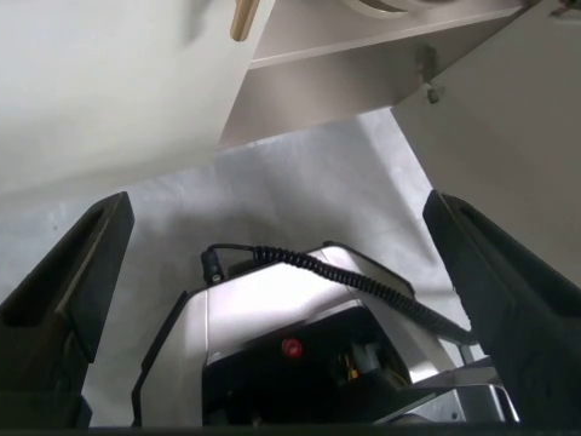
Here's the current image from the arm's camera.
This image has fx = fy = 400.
pixel [212, 47] distance from lens - 29.3 centimetres
pixel [212, 47] ↔ pixel [173, 340] distance - 37.6 centimetres
distance camera to pixel [369, 194] - 86.7 centimetres
closer one (pixel [154, 374], pixel [277, 173]) - pixel [154, 374]
pixel [316, 207] depth estimate - 82.7 centimetres
pixel [240, 277] observed depth - 53.8 centimetres
pixel [173, 340] range from camera - 51.1 centimetres
